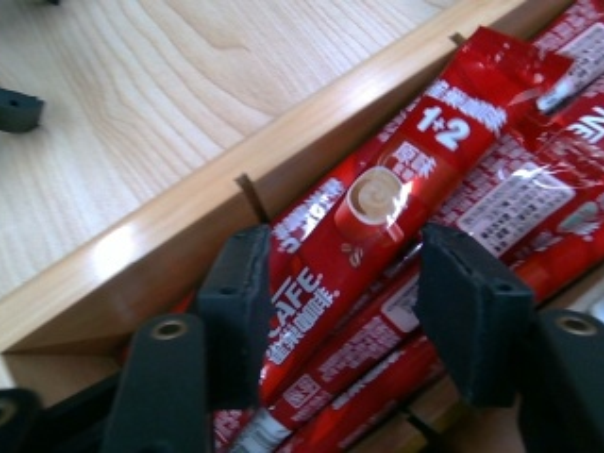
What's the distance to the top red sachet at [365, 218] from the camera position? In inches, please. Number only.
4.2
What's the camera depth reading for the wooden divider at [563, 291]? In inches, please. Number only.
3.8
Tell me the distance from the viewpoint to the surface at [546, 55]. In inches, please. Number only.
3.9
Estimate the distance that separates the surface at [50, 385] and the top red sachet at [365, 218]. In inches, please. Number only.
3.5
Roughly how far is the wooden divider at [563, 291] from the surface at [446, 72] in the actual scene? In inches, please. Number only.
2.5
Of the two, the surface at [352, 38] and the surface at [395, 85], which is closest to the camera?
surface at [395, 85]
